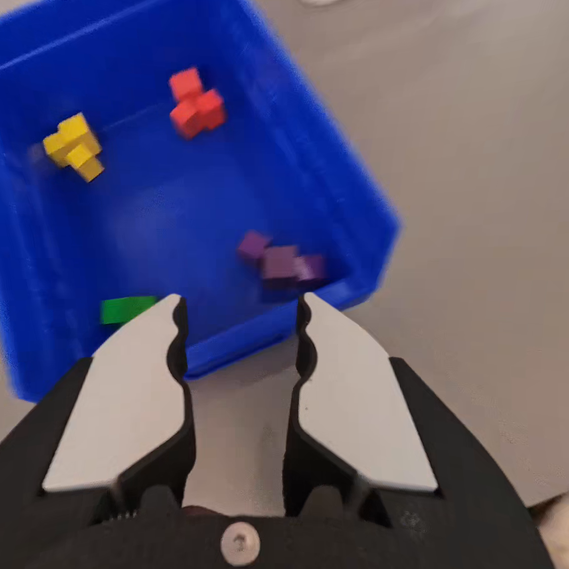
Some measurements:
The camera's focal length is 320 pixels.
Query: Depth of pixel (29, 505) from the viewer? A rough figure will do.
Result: Approximately 5 cm
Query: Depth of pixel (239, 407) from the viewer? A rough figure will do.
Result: Approximately 23 cm
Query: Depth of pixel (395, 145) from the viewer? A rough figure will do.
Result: Approximately 32 cm
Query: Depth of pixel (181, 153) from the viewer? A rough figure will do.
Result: Approximately 32 cm
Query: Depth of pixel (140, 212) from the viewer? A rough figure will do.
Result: Approximately 29 cm
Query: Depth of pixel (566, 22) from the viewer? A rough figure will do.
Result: Approximately 37 cm
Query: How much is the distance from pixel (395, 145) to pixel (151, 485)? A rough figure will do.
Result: Approximately 33 cm
